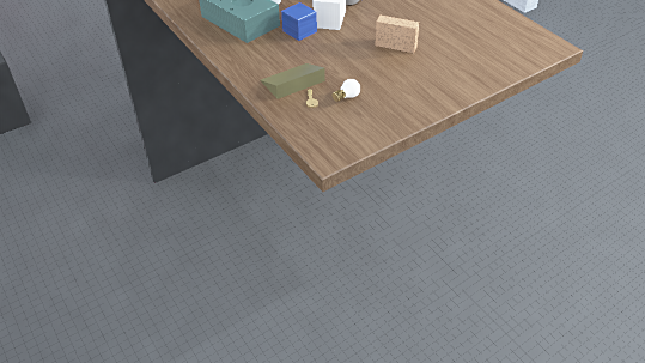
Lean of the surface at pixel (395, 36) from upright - 0°
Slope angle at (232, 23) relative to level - 89°
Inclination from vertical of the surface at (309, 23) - 1°
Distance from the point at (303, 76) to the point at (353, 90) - 9 centimeters
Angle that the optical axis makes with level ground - 46°
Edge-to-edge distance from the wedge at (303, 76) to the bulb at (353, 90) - 5 centimeters
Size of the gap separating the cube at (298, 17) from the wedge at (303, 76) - 7 centimeters
